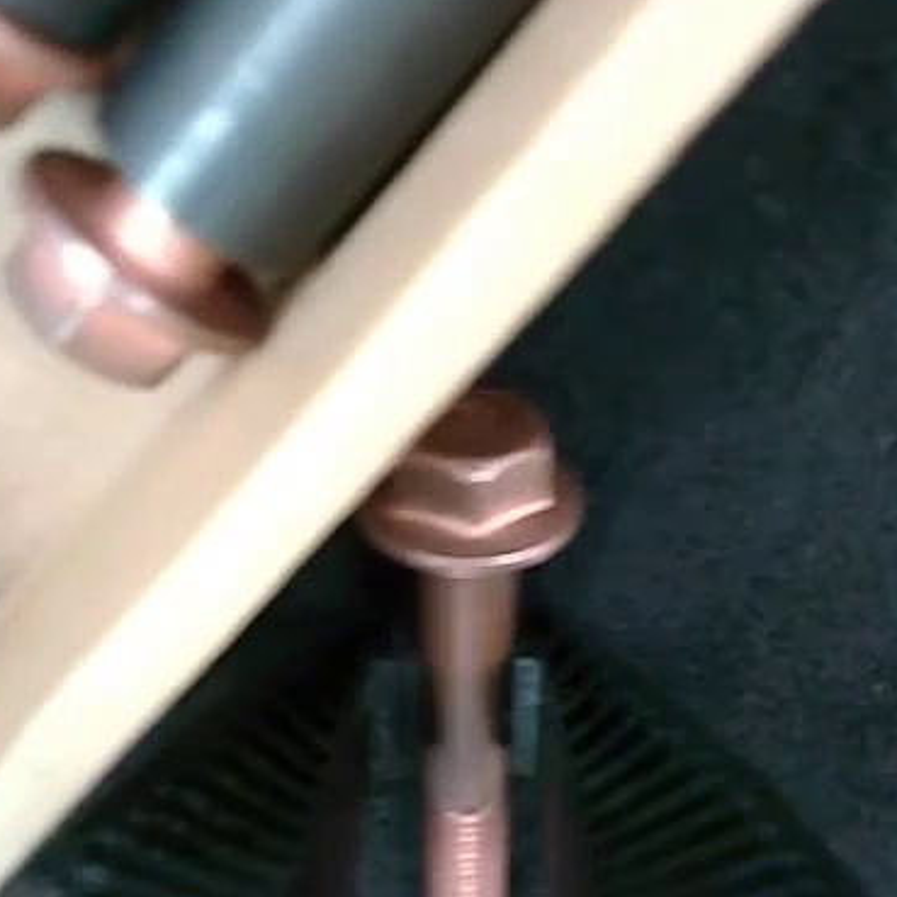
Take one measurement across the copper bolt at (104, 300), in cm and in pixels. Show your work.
Actual size ~ 1.3 cm
Edge pixels: (65, 351), (170, 217)
Size in pixels = sqrt((170 - 65)**2 + (351 - 217)**2) = 170 px
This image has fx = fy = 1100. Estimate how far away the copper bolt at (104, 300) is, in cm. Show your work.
Distance = focal length * actual size / size in pixels = 1100 * 1.3 / 170 = 8.4 cm
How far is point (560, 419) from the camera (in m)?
0.108
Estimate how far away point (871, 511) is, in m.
0.114
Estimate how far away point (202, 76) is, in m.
0.074
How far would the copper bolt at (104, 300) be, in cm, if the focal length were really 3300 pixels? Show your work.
Distance = focal length * actual size / size in pixels = 3300 * 1.3 / 170 = 25.2 cm
